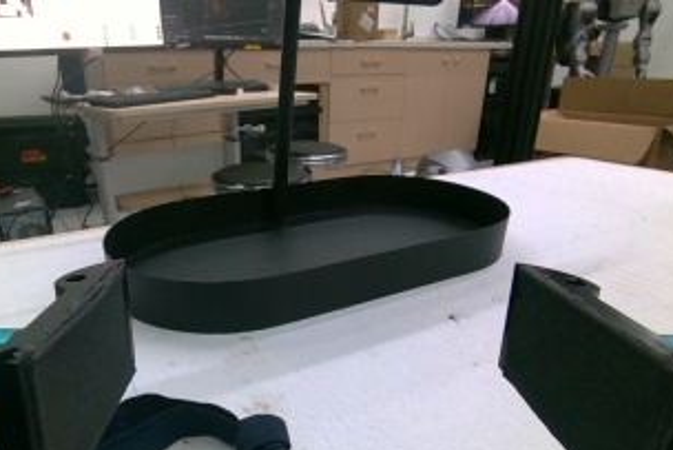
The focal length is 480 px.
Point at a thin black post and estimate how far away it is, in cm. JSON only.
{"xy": [532, 52], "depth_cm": 138.4}
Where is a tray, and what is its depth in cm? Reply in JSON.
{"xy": [249, 260], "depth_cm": 34.9}
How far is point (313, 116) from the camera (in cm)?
292.9
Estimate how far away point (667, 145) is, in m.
1.810
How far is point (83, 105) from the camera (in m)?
1.486
